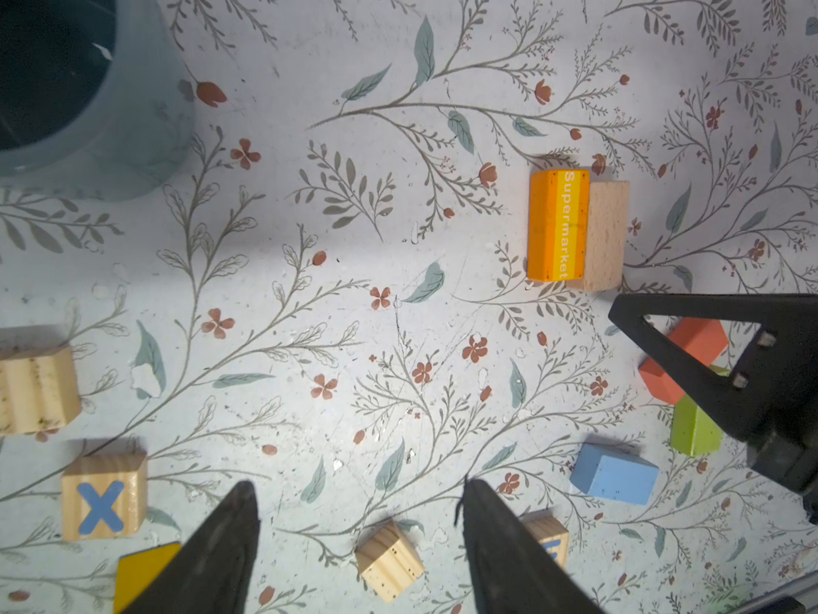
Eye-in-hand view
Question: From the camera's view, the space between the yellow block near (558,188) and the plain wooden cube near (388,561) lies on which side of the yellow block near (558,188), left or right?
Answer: left

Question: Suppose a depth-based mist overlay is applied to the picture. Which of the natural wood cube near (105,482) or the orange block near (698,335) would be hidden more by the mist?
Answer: the orange block

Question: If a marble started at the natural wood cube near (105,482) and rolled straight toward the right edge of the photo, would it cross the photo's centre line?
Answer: yes

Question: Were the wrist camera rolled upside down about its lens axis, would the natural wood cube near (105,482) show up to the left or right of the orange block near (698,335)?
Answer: right

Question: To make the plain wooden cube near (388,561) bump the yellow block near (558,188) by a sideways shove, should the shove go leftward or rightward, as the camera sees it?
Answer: rightward

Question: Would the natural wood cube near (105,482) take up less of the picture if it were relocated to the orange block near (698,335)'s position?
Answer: yes

